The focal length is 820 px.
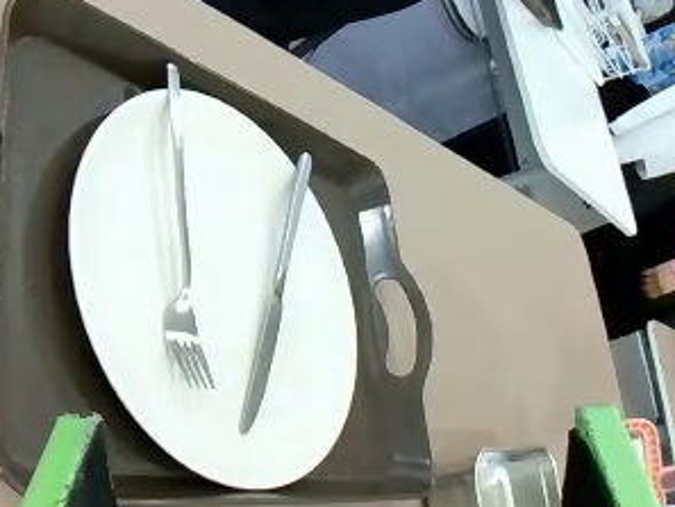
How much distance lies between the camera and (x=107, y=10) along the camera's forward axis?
0.511m

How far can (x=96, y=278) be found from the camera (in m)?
0.420

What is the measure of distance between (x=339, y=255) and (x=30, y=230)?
262mm

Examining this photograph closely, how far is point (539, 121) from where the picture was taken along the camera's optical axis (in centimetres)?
137.4

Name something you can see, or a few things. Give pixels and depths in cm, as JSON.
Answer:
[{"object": "white table", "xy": [555, 112], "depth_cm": 147.3}]

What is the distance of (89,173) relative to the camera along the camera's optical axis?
1.418 feet

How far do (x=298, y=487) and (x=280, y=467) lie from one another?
0.036 m

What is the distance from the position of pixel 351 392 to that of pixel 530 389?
396 millimetres

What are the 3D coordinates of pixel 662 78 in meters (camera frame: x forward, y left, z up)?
(1.895, -0.801, 0.422)

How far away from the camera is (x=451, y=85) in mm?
3262

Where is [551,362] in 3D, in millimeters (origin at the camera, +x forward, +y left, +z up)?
(986, -261, -135)

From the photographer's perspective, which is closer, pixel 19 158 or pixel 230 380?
pixel 19 158

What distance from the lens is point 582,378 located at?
3.510 feet

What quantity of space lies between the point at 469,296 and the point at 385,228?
189 mm

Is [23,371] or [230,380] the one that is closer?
[23,371]

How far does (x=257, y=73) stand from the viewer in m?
0.636

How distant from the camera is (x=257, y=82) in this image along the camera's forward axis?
63.2 cm

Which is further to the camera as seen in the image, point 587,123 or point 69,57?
point 587,123
